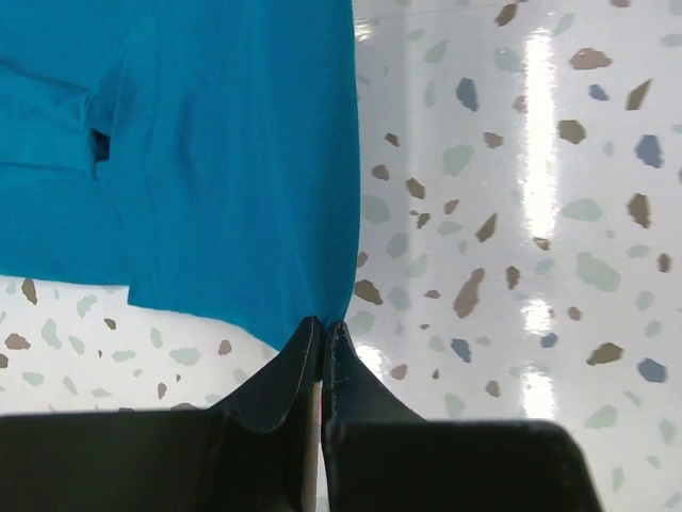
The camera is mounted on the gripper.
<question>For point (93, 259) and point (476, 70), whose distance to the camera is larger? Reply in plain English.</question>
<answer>My answer is point (93, 259).</answer>
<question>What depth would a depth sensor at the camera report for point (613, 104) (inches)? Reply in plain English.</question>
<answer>I'd estimate 8.9 inches.</answer>
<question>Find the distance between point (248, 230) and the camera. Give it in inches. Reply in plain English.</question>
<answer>Close to 9.9 inches.</answer>
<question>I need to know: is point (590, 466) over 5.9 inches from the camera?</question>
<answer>Yes</answer>
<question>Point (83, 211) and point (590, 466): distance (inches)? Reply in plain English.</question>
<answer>roughly 13.8 inches</answer>
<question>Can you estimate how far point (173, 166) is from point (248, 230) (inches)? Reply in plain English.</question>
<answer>roughly 2.5 inches</answer>
